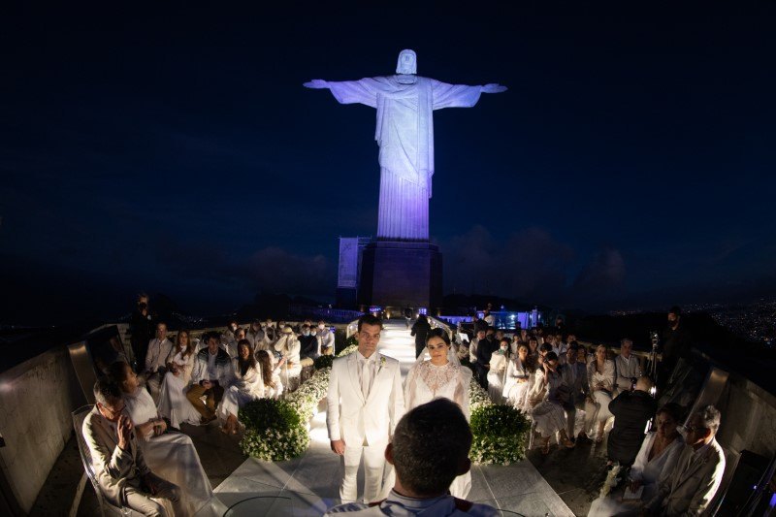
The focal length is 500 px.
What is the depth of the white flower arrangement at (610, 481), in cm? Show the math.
Edge pixels: (614, 463), (604, 496)
Physical size ~ 33.1 cm
Size in pixels = sqrt((614 - 604)**2 + (496 - 463)**2) = 34 px
Distance = focal length * physical size / size in pixels = 500 * 33.1 / 34 = 486.8 cm
